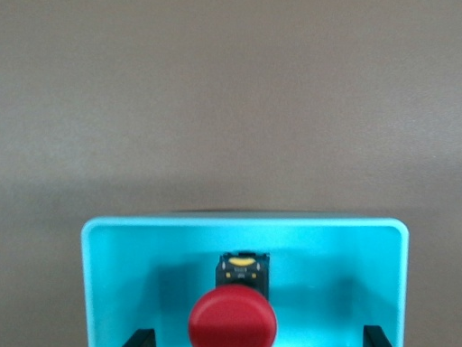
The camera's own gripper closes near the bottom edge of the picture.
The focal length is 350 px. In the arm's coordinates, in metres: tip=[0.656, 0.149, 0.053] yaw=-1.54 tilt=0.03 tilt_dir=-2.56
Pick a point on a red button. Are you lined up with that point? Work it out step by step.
Red button: at (233, 325)
Spot straight below the gripper: (261, 335)
Error right in the image: about -0.010 m
Error up in the image: about 0.014 m
Image right, in the arm's axes = (cos(yaw), sin(yaw)) = (cos(-1.54), sin(-1.54)) = (0.031, -1.000)
Image up, in the arm's axes = (-sin(yaw), cos(yaw)) = (1.000, 0.031)
Move = error right * image right + error up * image up = -0.010 * (0.031, -1.000) + 0.014 * (1.000, 0.031) = (0.014, 0.010) m
Goal = tip + move = (0.656, 0.149) + (0.014, 0.010) = (0.670, 0.159) m
Length of the move = sqrt(0.014^2 + 0.010^2) = 0.017 m
Lined up (within 0.02 m)? 0.017 < 0.02, so yes
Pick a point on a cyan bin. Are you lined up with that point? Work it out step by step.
Cyan bin: at (110, 271)
Spot straight below the gripper: (261, 335)
Error right in the image: about -0.071 m
Error up in the image: about 0.030 m
Image right, in the arm's axes = (cos(yaw), sin(yaw)) = (cos(-1.54), sin(-1.54)) = (0.031, -1.000)
Image up, in the arm's axes = (-sin(yaw), cos(yaw)) = (1.000, 0.031)
Move = error right * image right + error up * image up = -0.071 * (0.031, -1.000) + 0.030 * (1.000, 0.031) = (0.028, 0.072) m
Goal = tip + move = (0.656, 0.149) + (0.028, 0.072) = (0.684, 0.221) m
Length of the move = sqrt(0.028^2 + 0.072^2) = 0.077 m
Lined up (within 0.02 m)? 0.077 >= 0.02, so no
